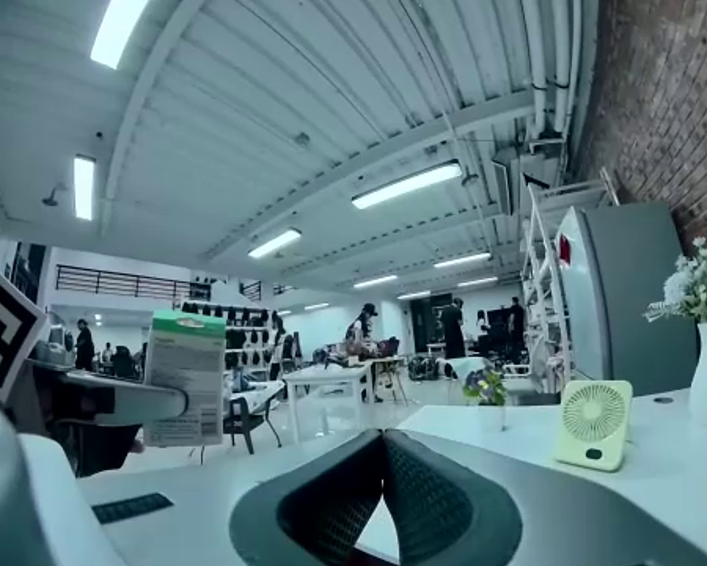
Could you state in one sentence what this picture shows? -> The picture shows a wide-angle view from a gripper over a white tabletop in a spacious workroom, with a small fan, flowers, a package and people in the background.
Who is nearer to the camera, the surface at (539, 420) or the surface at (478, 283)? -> The surface at (539, 420)
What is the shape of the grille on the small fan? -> The grille on the small fan is round.
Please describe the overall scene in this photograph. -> The photograph shows a large indoor workspace with a ribbed ceiling, long ceiling lights and a brick wall on the right. A small yellow-green fan and flowers stand on a white surface in the foreground, while a package with a green top appears on the left. Several people, tables and racks of dark items are visible in the background.
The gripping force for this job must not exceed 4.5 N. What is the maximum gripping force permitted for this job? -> The maximum permitted gripping force is 4.5 N.
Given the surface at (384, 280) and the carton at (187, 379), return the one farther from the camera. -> The surface at (384, 280)
